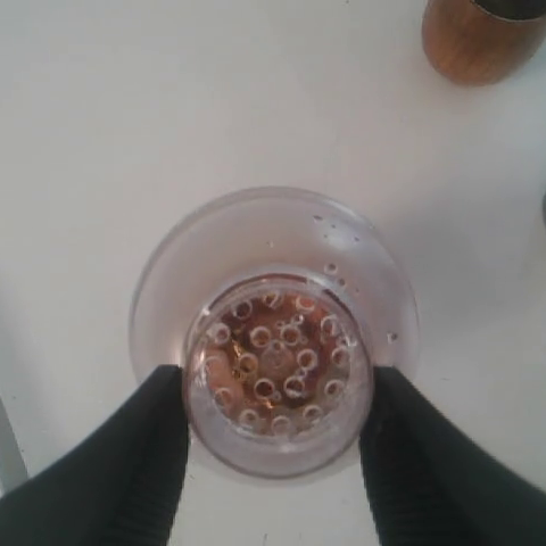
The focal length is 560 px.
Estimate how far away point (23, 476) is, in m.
0.327
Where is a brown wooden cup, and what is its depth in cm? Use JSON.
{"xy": [477, 40], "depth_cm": 33.8}
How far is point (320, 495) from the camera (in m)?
0.326
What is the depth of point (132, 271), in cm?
36.2
